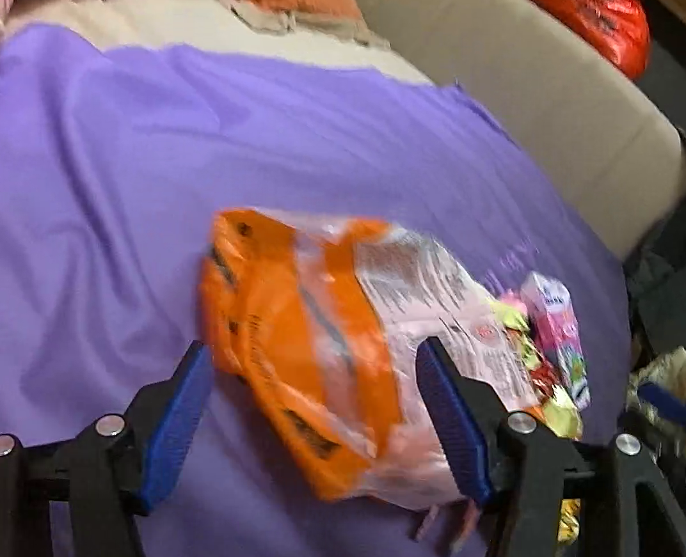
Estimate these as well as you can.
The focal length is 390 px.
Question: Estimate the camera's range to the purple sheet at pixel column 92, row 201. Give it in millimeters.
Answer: 169 millimeters

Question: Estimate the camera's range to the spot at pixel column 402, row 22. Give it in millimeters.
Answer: 877 millimeters

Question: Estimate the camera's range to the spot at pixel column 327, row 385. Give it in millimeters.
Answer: 153 millimeters

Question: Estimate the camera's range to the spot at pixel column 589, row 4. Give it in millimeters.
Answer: 657 millimeters

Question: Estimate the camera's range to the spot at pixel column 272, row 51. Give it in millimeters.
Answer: 478 millimeters

